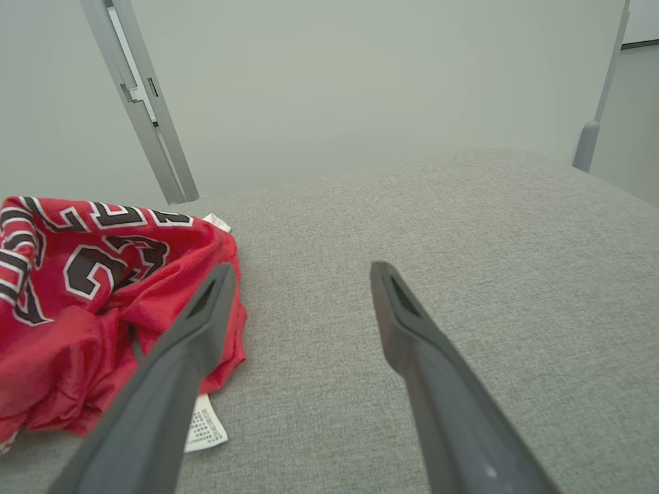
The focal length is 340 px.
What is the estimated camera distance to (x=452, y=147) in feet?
2.599

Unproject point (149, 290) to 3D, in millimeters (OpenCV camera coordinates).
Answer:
(-110, 27, 197)

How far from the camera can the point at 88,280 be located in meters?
0.200

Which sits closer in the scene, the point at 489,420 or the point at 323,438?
the point at 489,420

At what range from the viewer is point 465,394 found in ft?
0.228

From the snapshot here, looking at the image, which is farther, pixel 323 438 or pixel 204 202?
pixel 204 202

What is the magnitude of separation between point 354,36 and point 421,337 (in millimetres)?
694

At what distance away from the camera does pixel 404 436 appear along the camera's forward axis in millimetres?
174

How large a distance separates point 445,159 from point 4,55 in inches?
30.80

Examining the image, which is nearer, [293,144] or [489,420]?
[489,420]

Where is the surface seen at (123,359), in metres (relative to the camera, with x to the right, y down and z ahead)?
(-0.128, 0.070, 0.197)

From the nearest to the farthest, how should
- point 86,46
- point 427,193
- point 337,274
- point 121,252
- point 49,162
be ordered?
point 121,252
point 337,274
point 427,193
point 86,46
point 49,162

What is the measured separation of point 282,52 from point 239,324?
58.4 cm

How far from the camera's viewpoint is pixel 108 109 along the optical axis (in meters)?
0.620

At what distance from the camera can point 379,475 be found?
161 millimetres

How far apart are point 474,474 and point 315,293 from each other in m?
0.203

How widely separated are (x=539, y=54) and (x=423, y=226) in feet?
2.102

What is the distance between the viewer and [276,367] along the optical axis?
0.691 feet

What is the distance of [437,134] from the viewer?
77.1cm

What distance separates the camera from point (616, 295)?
0.232 metres

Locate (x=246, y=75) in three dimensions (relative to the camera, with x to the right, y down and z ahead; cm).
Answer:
(-15.9, -33.1, 63.9)

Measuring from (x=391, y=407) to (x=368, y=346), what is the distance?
4.1 cm

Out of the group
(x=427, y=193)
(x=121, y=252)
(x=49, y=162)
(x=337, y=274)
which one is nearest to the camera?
(x=121, y=252)
